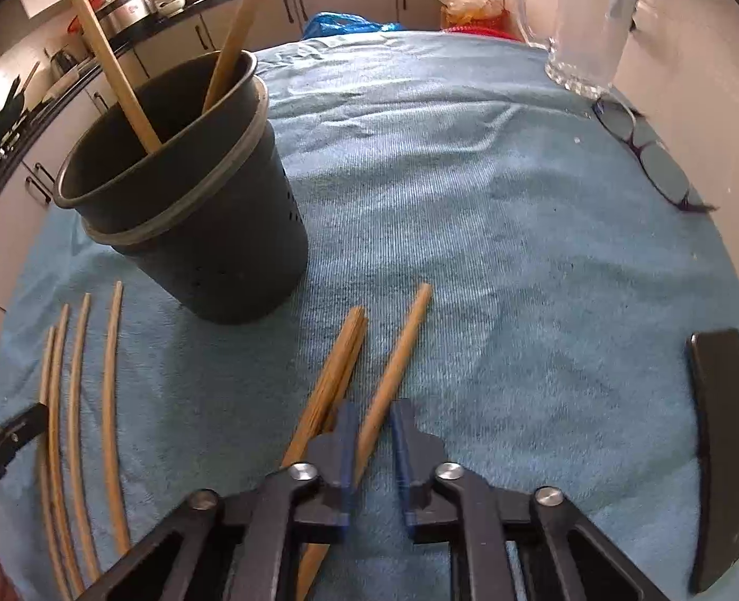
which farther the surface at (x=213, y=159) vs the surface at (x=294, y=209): The surface at (x=294, y=209)
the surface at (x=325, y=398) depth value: 5.0 in
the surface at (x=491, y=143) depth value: 7.6 in
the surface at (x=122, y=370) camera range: 5.7 in
